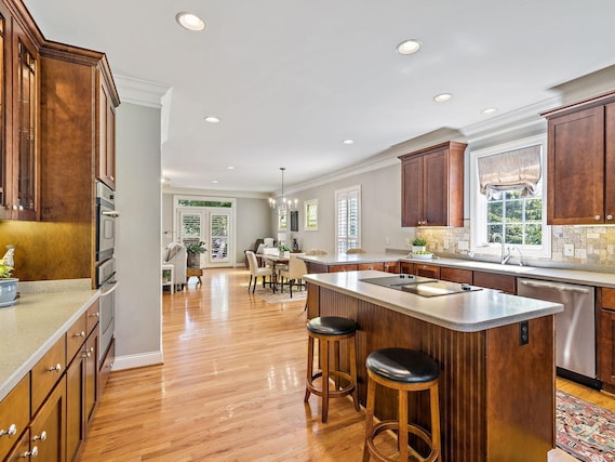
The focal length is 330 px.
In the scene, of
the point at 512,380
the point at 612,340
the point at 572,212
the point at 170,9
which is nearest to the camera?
the point at 512,380

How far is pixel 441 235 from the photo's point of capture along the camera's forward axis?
4769mm

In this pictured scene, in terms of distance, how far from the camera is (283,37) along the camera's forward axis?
2335mm

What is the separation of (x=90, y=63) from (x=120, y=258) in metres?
1.59

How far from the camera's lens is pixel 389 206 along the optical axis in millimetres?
5757

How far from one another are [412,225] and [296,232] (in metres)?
5.14

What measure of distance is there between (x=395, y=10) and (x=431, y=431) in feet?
7.87

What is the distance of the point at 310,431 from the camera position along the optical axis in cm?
212

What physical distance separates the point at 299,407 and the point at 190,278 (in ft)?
22.3

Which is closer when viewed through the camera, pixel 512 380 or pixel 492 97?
pixel 512 380

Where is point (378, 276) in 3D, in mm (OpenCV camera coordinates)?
(585, 370, 2683)

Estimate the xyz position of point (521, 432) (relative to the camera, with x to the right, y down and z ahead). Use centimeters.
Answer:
(104, 98, 157)

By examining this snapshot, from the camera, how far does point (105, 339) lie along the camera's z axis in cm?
252

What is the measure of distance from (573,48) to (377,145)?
2.99 metres

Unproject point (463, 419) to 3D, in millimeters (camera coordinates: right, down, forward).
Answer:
(753, 908, 1572)

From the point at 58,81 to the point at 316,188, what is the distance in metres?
6.52

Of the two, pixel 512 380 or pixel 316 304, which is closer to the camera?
pixel 512 380

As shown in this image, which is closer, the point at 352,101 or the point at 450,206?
the point at 352,101

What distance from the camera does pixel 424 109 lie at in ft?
12.0

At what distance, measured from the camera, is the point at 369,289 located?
2.12m

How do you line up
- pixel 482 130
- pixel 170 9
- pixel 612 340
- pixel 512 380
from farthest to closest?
1. pixel 482 130
2. pixel 612 340
3. pixel 170 9
4. pixel 512 380

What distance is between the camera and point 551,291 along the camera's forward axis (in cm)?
280

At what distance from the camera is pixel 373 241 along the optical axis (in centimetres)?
621
